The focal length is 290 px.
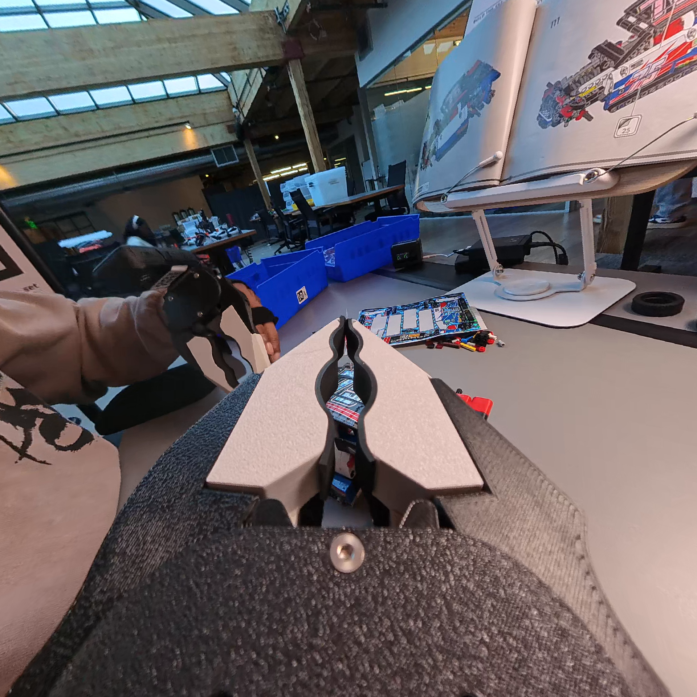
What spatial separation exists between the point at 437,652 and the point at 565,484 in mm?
225

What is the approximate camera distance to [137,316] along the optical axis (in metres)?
0.391

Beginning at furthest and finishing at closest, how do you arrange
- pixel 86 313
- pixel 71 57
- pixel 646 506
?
pixel 71 57 → pixel 86 313 → pixel 646 506

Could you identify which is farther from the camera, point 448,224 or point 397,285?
point 448,224

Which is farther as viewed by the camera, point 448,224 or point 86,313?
point 448,224

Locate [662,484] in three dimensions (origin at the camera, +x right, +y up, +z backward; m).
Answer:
(0.206, -0.089, -0.192)

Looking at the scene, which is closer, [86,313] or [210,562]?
[210,562]

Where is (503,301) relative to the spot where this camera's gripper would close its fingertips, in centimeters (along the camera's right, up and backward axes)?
(24.4, 6.0, -30.8)

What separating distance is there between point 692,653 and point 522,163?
422mm

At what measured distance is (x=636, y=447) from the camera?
21.6 centimetres

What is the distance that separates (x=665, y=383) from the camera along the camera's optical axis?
25.7 cm

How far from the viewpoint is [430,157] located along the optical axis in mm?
474

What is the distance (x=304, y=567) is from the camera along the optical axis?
0.156ft

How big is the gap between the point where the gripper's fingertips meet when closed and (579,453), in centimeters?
21.2

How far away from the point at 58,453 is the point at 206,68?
611.2 cm

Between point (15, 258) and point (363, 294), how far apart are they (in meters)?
0.756

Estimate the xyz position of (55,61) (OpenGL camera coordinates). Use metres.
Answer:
(-3.648, 3.571, -3.644)

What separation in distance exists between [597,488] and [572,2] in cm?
46.6

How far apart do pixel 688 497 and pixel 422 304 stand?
398mm

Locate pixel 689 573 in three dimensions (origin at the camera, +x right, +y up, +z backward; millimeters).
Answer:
(179, -118, -153)

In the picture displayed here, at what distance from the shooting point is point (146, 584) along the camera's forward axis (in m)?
0.047

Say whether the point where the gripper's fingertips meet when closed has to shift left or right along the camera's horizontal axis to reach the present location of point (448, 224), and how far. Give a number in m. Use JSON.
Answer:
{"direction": "right", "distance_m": 1.509}

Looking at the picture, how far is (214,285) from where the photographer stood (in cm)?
31.1

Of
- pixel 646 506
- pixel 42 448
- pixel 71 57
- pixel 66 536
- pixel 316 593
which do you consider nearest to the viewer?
pixel 316 593

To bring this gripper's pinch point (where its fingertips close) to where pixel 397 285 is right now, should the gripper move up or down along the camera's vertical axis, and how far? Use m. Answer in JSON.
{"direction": "up", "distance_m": 0.129}

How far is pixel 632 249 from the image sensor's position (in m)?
1.610

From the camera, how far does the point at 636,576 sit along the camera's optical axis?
15.7 cm
